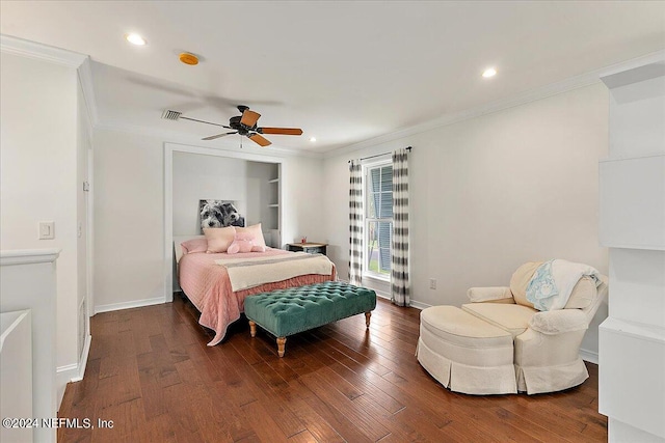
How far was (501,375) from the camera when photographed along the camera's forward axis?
2.06 metres

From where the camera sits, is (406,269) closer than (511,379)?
No

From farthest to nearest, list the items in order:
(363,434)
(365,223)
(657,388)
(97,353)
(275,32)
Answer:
(365,223), (97,353), (275,32), (363,434), (657,388)

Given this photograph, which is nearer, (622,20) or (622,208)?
(622,208)

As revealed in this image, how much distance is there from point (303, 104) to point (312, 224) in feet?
9.60

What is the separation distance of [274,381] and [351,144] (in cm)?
396

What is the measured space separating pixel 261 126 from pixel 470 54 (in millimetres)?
2698

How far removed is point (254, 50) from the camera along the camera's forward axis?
2207 mm

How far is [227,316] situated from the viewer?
3.01m

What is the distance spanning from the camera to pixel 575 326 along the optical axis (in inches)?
81.5

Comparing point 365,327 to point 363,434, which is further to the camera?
point 365,327

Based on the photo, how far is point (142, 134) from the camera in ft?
13.3

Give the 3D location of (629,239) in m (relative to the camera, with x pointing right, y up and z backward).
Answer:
(1.19, -0.07, -1.16)

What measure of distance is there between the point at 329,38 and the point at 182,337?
3.14 m

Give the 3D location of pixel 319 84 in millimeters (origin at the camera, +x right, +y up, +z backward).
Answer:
(-126, 1329, -2783)

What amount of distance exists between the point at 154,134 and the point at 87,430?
12.0 feet

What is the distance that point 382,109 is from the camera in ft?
11.3

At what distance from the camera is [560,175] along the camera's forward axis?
2715 millimetres

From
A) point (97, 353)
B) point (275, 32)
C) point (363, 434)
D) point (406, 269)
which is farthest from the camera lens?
point (406, 269)

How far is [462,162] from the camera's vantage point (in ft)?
11.5

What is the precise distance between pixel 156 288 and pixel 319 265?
2.48 meters

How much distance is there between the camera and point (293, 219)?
5617 millimetres

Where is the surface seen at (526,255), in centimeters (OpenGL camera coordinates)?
(199, -35, -295)
